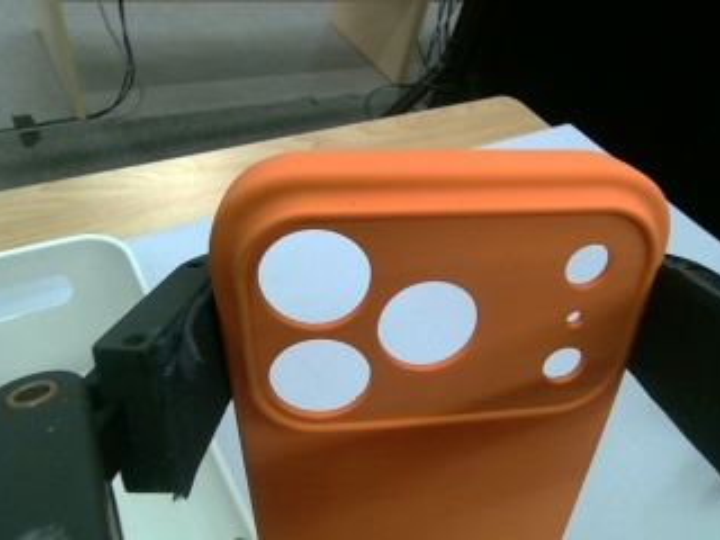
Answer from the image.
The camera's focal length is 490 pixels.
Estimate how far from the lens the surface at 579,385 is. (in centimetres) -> 9.0
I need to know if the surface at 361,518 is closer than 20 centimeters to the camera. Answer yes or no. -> yes
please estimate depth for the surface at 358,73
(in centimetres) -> 201.5
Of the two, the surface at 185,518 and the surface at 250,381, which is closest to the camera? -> surface at 250,381
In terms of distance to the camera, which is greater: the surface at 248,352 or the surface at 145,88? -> surface at 145,88
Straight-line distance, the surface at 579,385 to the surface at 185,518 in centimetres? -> 24.5
